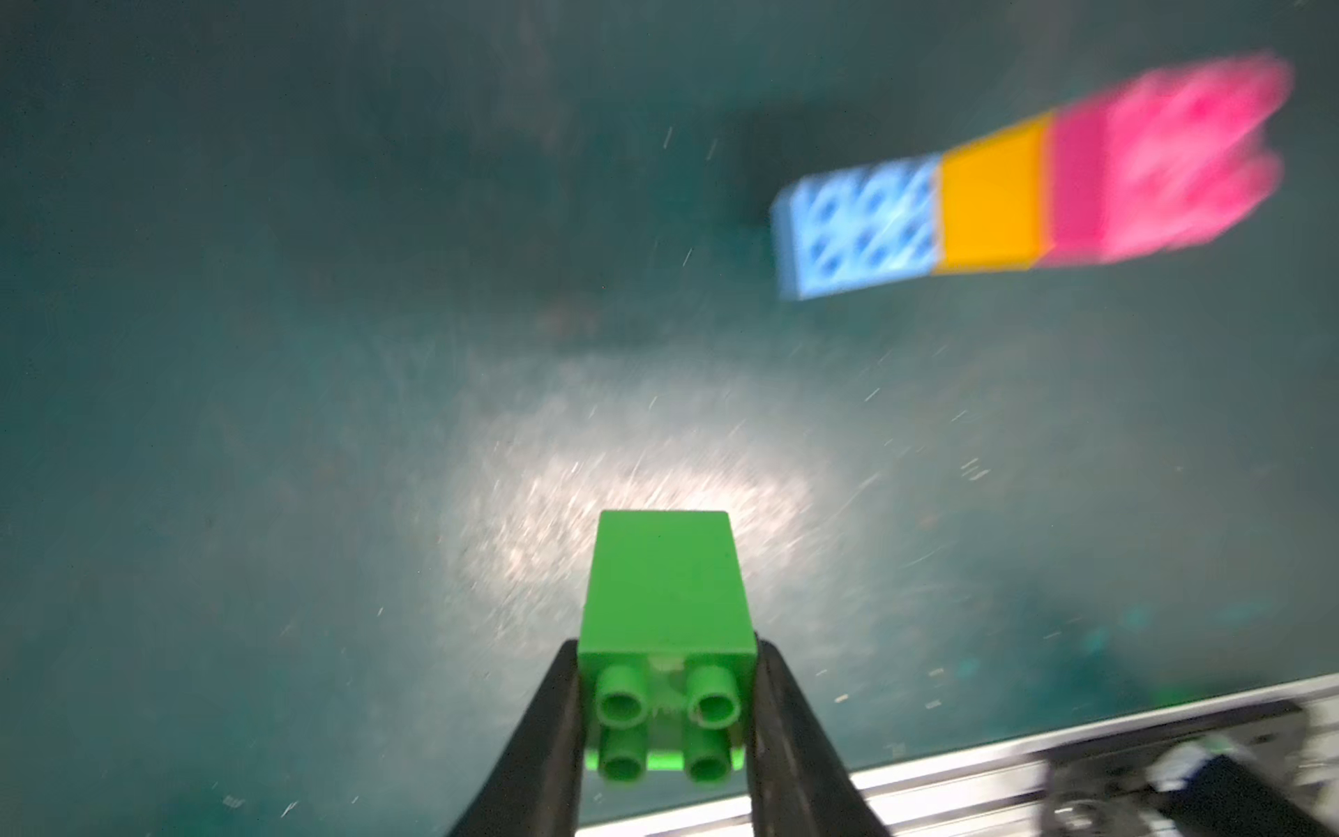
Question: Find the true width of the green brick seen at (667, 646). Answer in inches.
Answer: 1.3 in

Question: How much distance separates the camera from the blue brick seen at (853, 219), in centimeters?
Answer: 15.1 cm

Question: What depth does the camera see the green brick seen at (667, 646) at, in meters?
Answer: 0.084 m

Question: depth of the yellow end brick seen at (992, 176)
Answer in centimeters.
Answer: 13.0 cm

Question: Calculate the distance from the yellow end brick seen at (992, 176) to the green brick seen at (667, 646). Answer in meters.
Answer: 0.143 m

